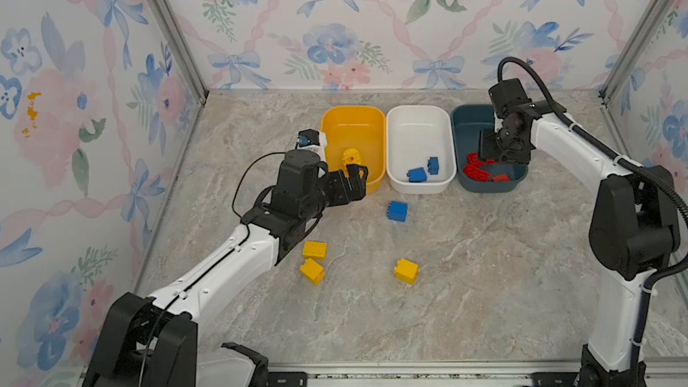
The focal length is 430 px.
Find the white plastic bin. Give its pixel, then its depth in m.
(420, 141), 1.124 m
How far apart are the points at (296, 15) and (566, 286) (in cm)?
87.9
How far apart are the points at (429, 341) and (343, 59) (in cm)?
73.4
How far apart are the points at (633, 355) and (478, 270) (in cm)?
32.1
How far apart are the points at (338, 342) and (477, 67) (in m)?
0.794
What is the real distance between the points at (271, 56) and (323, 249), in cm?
56.0
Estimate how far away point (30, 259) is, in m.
0.648
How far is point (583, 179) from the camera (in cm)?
61.6
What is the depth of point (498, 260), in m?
0.919
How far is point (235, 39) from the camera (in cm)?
113.2
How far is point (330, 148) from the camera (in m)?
1.077
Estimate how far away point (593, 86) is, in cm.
126.3
